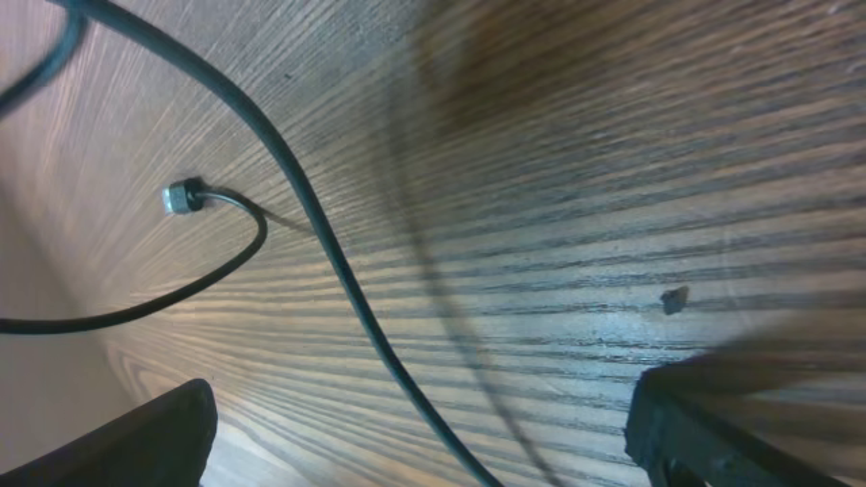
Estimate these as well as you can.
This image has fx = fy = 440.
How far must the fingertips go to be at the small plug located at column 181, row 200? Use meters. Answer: 0.164 m
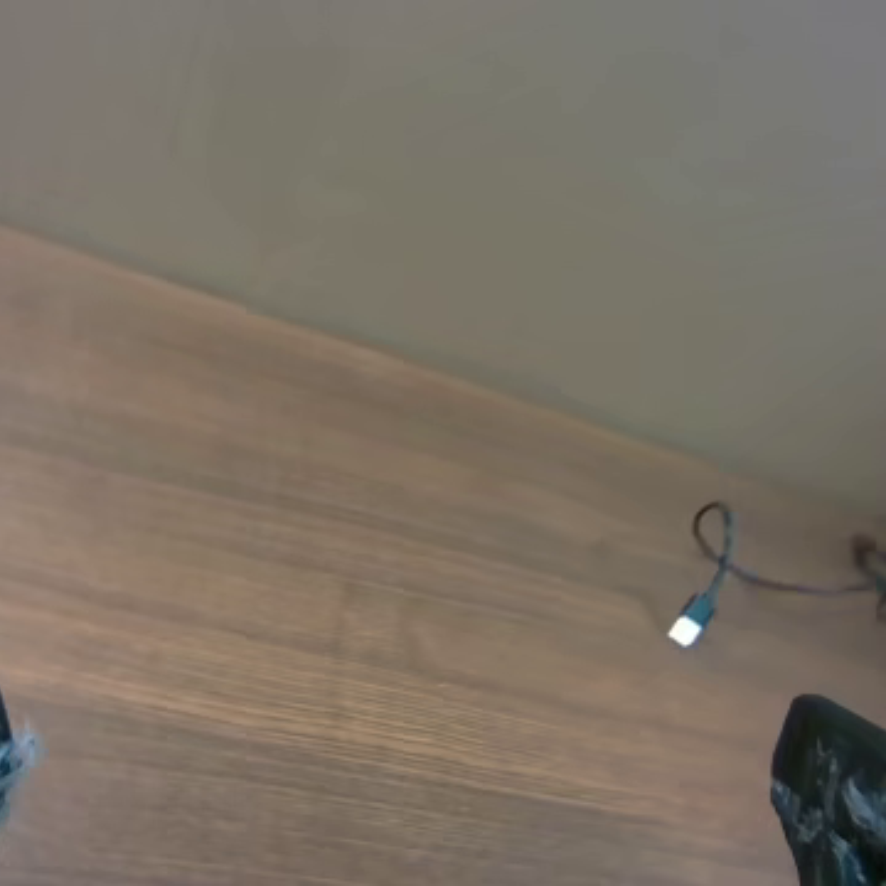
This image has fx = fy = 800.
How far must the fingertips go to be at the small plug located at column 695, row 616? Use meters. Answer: 0.408 m
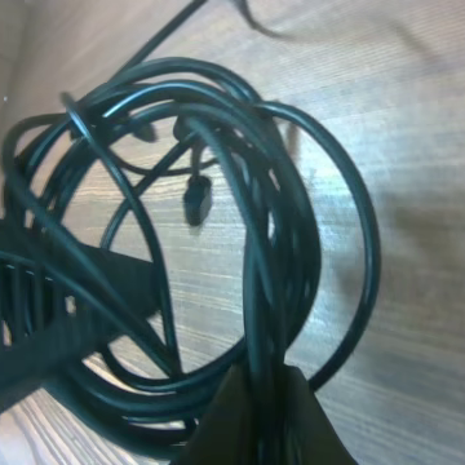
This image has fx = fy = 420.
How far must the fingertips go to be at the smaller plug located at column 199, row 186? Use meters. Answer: 0.199 m
